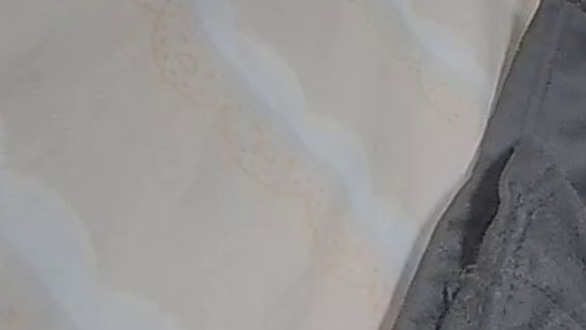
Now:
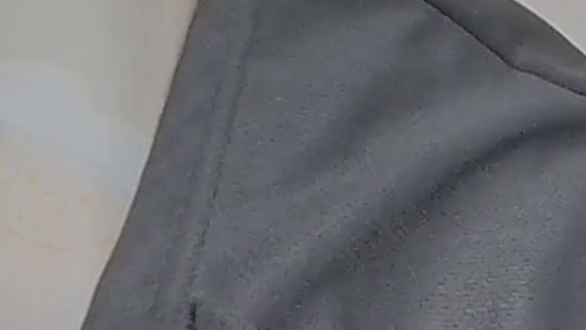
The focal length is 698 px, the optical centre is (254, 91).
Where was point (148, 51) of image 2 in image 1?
[496, 44]
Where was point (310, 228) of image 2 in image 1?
[583, 160]
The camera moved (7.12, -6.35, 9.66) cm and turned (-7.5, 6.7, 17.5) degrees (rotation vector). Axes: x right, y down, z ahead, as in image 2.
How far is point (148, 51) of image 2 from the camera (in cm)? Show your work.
Match in image 1: (496, 44)
Lens distortion: too large to triangulate
Depth ≈ 16.0 cm
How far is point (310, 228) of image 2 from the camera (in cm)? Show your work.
Match in image 1: (583, 160)
Lens distortion: too large to triangulate
Depth ≈ 13.6 cm
